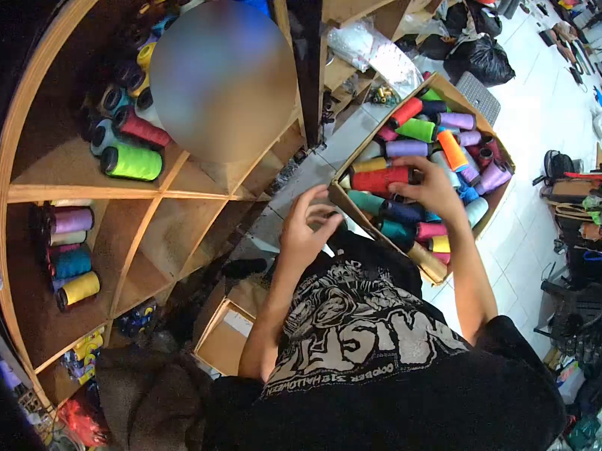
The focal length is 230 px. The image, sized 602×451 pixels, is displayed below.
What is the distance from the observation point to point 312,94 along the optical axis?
626 millimetres

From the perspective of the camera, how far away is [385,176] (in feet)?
1.182

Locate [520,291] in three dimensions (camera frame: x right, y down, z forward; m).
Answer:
(1.833, 0.557, 1.231)

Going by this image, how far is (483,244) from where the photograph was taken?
1311 millimetres

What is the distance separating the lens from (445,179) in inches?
11.97

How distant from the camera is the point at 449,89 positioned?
1.452 feet

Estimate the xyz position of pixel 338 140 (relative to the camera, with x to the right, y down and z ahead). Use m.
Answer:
(0.202, -0.474, 1.216)

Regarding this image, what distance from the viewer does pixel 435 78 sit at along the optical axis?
1.459ft

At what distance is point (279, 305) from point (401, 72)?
0.774m

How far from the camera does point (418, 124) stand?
0.464 metres

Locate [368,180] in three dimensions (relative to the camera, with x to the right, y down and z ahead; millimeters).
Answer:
(114, -78, 380)

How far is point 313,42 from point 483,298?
0.562 meters

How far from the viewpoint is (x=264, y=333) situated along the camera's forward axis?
335 millimetres

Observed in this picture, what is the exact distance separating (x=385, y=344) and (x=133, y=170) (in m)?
0.363

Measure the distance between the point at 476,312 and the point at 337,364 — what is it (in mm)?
260

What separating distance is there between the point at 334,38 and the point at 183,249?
0.819 m

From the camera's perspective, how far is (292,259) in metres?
0.336

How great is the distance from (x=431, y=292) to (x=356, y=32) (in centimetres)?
79.1
